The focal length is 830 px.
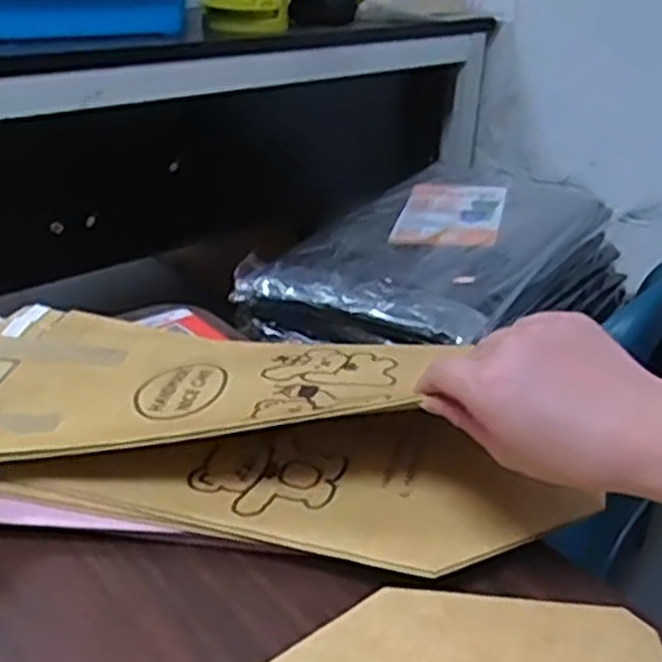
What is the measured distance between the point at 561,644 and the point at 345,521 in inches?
5.46

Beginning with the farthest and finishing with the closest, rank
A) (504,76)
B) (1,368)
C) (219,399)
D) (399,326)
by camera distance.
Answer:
(504,76)
(399,326)
(1,368)
(219,399)

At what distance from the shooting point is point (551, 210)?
4.014 ft

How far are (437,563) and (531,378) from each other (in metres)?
0.132

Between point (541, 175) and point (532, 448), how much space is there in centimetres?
142.9

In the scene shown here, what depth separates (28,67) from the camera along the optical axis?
1118 mm

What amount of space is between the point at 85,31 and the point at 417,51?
0.629 m

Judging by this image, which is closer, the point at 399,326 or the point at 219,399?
the point at 219,399

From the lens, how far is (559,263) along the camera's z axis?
1.073 m

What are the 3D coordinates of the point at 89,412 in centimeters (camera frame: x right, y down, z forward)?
(-15.2, 5.2, 54.9)

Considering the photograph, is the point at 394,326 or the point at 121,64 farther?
the point at 121,64

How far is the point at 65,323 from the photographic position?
0.687m

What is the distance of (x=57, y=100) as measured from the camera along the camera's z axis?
1121mm

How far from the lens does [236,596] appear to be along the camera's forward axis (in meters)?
0.478

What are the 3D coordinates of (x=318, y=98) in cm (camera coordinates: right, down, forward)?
(-2.4, -53.4, 191.8)

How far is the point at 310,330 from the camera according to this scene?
3.397ft

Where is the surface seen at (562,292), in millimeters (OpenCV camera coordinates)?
(308, -51, 1080)

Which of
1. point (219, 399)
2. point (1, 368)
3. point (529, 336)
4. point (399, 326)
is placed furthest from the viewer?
point (399, 326)

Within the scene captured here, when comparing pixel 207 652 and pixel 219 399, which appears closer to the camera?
pixel 207 652

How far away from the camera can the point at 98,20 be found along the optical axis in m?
1.173

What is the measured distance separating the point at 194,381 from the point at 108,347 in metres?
0.099

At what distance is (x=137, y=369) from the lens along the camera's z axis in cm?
62.6

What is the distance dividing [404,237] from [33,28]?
0.562m
